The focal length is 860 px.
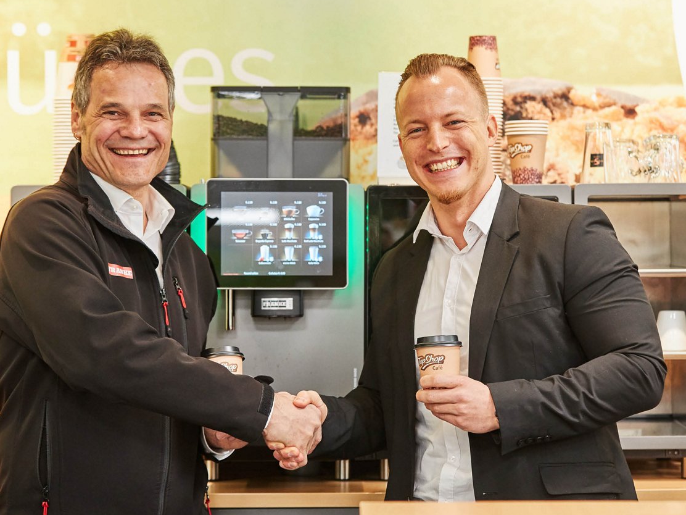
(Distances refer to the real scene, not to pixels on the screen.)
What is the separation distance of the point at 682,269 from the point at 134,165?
6.24 feet

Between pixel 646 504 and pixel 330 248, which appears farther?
pixel 330 248

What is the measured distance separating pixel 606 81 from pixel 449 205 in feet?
5.22

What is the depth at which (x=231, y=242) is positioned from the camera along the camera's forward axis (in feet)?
9.17

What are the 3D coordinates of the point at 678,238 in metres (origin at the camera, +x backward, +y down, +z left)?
(-3.15, -0.07, -1.22)

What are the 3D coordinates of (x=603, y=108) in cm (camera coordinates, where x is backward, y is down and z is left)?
(-348, -60, -105)

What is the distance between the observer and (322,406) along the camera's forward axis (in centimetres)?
232

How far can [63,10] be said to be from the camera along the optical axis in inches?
136

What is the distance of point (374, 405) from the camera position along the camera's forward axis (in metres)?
2.39

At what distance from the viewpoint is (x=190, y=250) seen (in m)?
2.38

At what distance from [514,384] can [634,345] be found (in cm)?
30

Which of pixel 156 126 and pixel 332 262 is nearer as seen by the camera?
pixel 156 126

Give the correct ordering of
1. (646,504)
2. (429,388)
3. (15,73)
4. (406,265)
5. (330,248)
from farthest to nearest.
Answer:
(15,73)
(330,248)
(406,265)
(429,388)
(646,504)

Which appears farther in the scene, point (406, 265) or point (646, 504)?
point (406, 265)

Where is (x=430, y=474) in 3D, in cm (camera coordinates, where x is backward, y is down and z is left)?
(-207, 52, -21)

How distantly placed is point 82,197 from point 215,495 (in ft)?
3.67

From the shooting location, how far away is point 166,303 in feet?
6.82

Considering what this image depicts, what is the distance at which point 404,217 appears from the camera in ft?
9.56

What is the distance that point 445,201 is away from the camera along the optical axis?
2202 millimetres

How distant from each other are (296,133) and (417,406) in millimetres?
1180

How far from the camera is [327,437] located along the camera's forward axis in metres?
2.31

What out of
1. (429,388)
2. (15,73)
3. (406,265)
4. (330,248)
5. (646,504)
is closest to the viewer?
(646,504)

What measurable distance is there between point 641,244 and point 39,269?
231 centimetres
